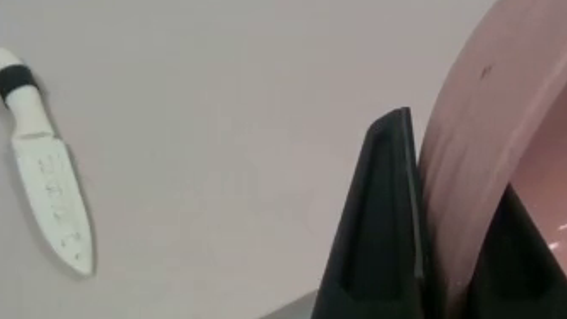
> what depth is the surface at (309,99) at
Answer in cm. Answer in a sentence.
The estimated depth of the surface at (309,99) from the camera is 42.4 centimeters.
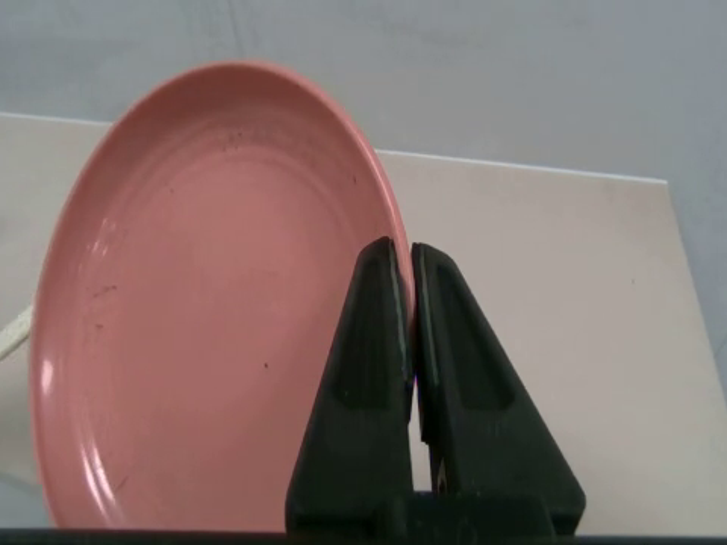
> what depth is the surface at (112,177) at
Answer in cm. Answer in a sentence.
The estimated depth of the surface at (112,177) from the camera is 18.5 centimeters.
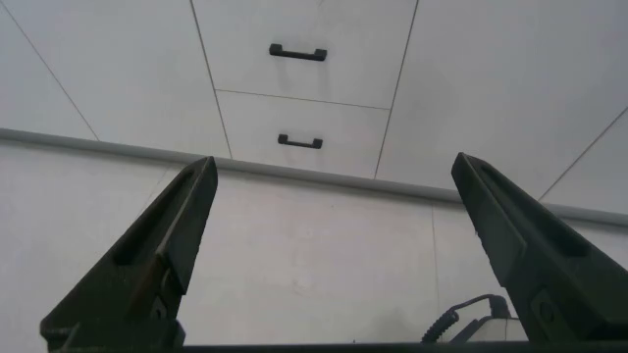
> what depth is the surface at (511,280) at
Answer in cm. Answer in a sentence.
The estimated depth of the surface at (511,280) from the camera is 8.9 centimeters.
